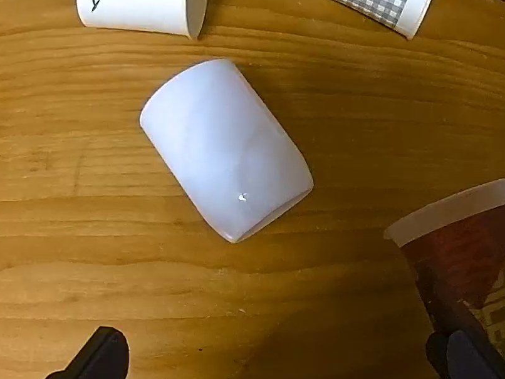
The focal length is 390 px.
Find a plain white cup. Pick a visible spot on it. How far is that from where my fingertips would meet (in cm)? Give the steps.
Where the fingertips would meet: at (284, 321), depth ≈ 13.1 cm
Plain white cup: at (208, 125), depth ≈ 18.7 cm
Ahead = object depth - fingertip depth = 18.7 - 13.1 = 5.6 cm
Right of the fingertips ≈ -3.8 cm
Down from the fingertips ≈ -8.3 cm
Distance = √(ahead² + right² + down²) = √(5.6² + (-3.8)² + (-8.3)²) = 10.7 cm
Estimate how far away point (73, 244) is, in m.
0.206
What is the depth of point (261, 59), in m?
0.266
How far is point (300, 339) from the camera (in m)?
0.222
